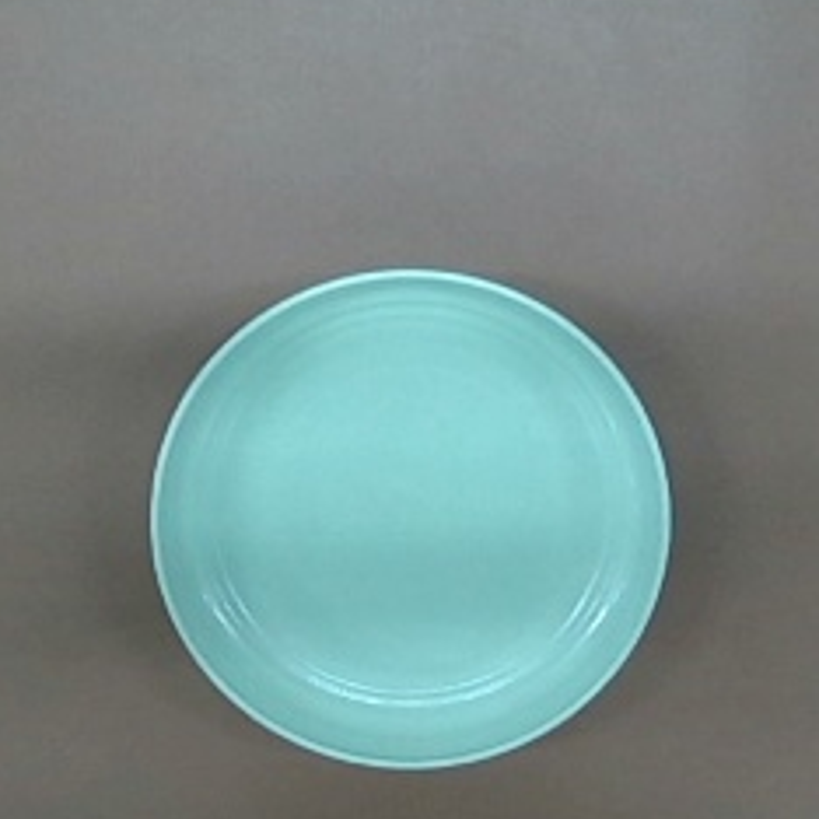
The real-world width of the green plate is close to 0.196m.
Measured from the camera, the green plate is 0.538m away.
